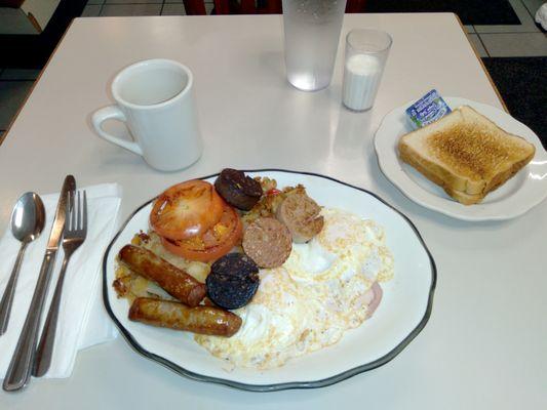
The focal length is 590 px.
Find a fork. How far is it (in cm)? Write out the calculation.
Location: (68, 248)
Endpoints: (39, 375), (84, 191)
Span in the image = sqrt((84 - 39)^2 + (375 - 191)^2) = 189 px
True span: about 18.7 cm
Distance = focal length * true span / span in the image = 590 * 18.7 / 189 = 58.4 cm
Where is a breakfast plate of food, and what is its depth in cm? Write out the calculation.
Location: (269, 279)
Endpoints: (106, 276), (435, 282)
Span in the image = sqrt((435 - 106)^2 + (282 - 276)^2) = 329 px
True span: about 29.4 cm
Distance = focal length * true span / span in the image = 590 * 29.4 / 329 = 52.7 cm
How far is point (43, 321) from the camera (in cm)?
52.5
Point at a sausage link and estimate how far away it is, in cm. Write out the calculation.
Location: (185, 317)
Endpoints: (129, 309), (240, 326)
Span in the image = sqrt((240 - 129)^2 + (326 - 309)^2) = 112 px
True span: about 9.4 cm
Distance = focal length * true span / span in the image = 590 * 9.4 / 112 = 49.5 cm
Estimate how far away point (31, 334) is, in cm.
50.7
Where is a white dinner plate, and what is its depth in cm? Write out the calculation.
Location: (318, 364)
Endpoints: (124, 333), (435, 278)
Span in the image = sqrt((435 - 124)^2 + (333 - 278)^2) = 316 px
True span: about 26.9 cm
Distance = focal length * true span / span in the image = 590 * 26.9 / 316 = 50.2 cm
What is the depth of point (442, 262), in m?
0.57
